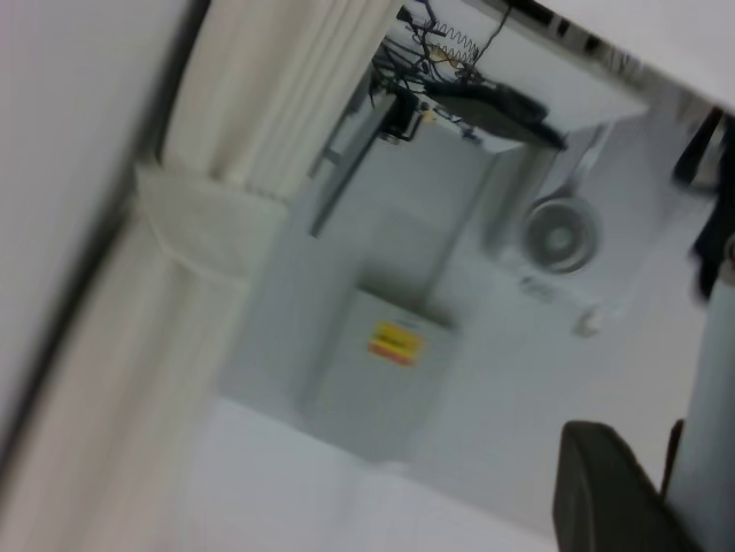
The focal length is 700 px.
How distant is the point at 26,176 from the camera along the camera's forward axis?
57.7 cm

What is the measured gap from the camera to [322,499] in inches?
138.80

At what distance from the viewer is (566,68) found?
1224 millimetres

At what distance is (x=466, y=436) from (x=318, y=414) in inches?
29.17

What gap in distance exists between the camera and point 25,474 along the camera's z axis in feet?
2.616

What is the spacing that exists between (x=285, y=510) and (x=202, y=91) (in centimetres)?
309.3

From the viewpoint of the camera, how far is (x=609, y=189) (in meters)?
3.040

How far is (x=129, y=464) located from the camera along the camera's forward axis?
829 mm

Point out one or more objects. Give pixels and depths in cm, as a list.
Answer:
- curtain (231, 231): 79.7 cm
- blue spoon (714, 461): 11.1 cm

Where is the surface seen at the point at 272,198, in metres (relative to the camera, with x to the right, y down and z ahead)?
(-0.104, -0.098, 0.818)

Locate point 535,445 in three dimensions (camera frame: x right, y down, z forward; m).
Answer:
(0.861, 0.809, 3.469)

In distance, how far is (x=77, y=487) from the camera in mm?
823

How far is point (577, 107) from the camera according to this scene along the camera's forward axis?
1418 millimetres

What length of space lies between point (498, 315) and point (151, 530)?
2.684 m

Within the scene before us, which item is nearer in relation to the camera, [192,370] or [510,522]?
[192,370]

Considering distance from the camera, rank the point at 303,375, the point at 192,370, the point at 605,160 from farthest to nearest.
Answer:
the point at 303,375 > the point at 605,160 > the point at 192,370

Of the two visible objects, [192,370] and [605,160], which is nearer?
[192,370]

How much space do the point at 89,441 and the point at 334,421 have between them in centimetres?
271.4
